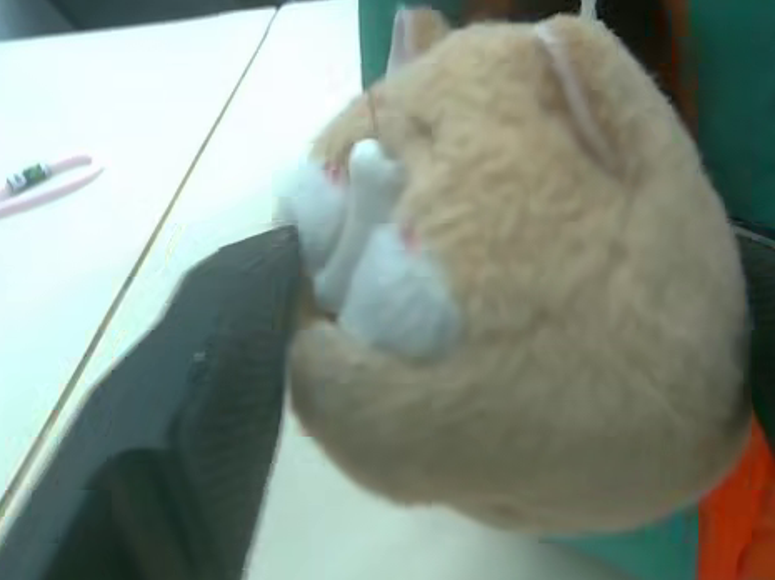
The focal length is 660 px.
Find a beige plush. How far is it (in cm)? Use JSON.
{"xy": [519, 354], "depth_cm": 7.1}
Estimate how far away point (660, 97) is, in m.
0.079
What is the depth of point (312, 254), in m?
0.088
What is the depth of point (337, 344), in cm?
7.9
